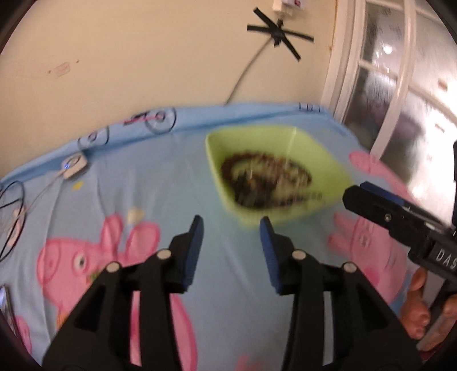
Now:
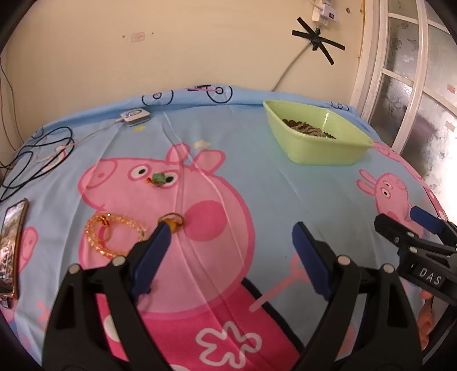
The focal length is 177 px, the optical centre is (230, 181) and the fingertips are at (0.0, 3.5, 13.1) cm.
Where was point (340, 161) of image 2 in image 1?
[308, 211]
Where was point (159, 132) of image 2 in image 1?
[94, 195]
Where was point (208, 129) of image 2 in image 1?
[143, 185]
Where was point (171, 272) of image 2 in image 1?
out of view
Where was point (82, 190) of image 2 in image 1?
[41, 282]
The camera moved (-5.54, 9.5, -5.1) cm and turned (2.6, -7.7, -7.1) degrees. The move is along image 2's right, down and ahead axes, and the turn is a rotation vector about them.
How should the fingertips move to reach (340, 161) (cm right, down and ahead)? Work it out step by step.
Match in image 1: (308, 211)
Lens distortion: too large to triangulate
Depth: about 23.6 cm
Right of the camera: about 17.2 cm
Down from the camera: about -3.1 cm
From the fingertips = (right, down, depth) - fingertips = (17.2, -3.1, 23.6) - (0.0, 3.5, 13.1) = (17.2, -6.6, 10.5) cm
Is that point where the fingertips would close? no
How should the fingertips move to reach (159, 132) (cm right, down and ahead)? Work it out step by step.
Match in image 1: (94, 195)
Lens distortion: too large to triangulate
Depth: about 29.2 cm
Right of the camera: about -12.9 cm
Down from the camera: about -8.8 cm
From the fingertips = (right, down, depth) - fingertips = (-12.9, -8.8, 29.2) - (0.0, 3.5, 13.1) = (-12.9, -12.3, 16.1) cm
Is that point where the fingertips would close? no
